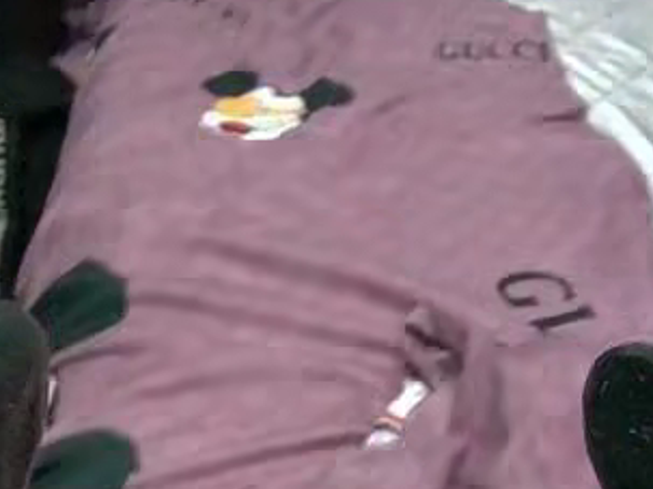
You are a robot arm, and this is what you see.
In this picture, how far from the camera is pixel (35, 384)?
Around 9.5cm.
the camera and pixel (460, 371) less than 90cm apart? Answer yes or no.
Yes.
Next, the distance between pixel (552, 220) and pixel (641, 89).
Around 28.1cm.
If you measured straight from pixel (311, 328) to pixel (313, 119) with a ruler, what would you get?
Around 29.0cm.
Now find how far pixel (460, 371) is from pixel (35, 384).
Around 34.8cm.
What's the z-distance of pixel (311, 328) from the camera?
Around 48.9cm.
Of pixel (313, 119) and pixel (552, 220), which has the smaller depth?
Pixel (552, 220).
